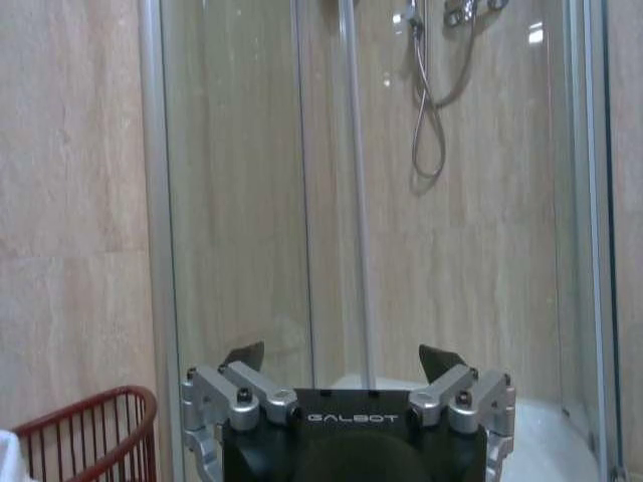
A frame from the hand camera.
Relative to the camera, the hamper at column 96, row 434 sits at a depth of 23 in.
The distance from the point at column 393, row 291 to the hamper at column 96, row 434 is 38 in.
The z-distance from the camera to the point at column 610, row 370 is 26 in.
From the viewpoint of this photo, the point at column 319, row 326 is 49 in away.
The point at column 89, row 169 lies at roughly 24 in from the camera.
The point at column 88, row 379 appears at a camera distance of 23 in.
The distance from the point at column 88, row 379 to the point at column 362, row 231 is 38 in.
